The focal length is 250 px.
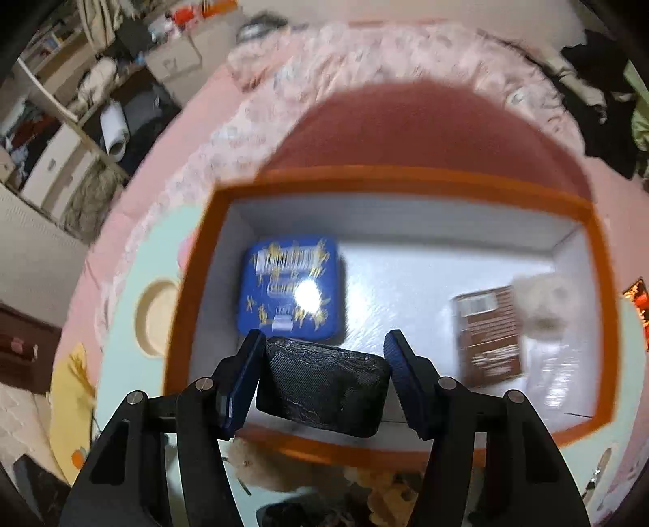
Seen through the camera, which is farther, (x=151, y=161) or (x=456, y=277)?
(x=151, y=161)

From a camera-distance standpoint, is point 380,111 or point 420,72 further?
point 420,72

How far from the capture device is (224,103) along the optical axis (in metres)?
0.621

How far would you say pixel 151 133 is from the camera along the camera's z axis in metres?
1.035

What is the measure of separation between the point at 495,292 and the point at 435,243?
0.051 m

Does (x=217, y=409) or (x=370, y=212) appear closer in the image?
(x=217, y=409)

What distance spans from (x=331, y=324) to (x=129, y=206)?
0.752 m

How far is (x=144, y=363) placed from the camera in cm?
18.1

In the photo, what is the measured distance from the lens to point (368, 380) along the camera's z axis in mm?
81

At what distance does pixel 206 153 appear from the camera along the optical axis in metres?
0.376

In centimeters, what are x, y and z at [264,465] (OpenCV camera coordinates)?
(-3.2, 10.7, 10.6)

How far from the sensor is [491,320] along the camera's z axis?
11.7cm

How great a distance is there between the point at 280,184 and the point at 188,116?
0.863 m

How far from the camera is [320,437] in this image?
0.121 meters

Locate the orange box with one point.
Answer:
(195,260)

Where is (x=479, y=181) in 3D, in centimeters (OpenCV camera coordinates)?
(7.6, -4.4, 9.8)

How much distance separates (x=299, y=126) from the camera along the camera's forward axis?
19.5 cm

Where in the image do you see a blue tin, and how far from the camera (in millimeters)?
[292, 288], 146 millimeters

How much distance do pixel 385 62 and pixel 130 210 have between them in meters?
0.722

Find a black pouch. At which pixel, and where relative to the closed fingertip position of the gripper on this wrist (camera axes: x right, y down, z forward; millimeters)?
(325,389), offset (0, 5, -48)
